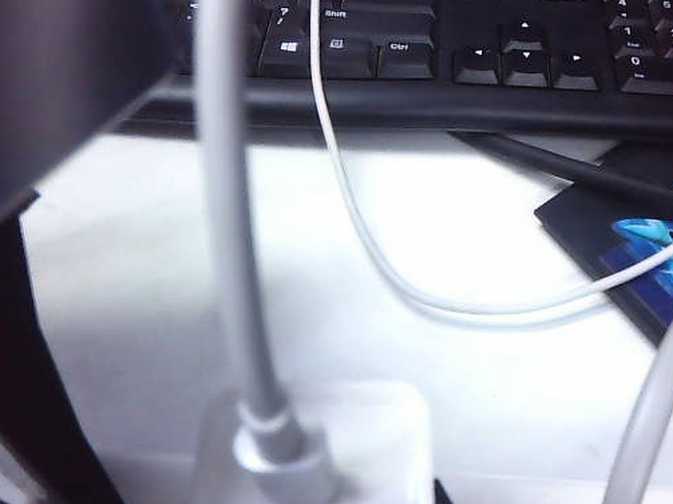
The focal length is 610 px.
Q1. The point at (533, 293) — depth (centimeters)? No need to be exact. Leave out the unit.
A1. 21

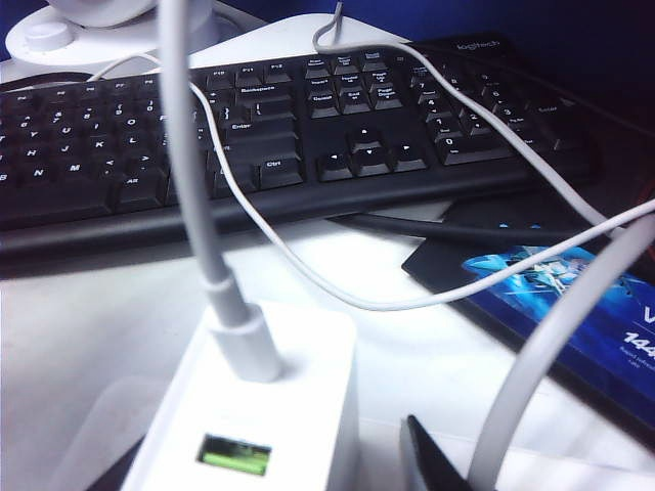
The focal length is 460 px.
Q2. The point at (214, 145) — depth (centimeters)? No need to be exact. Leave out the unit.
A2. 25

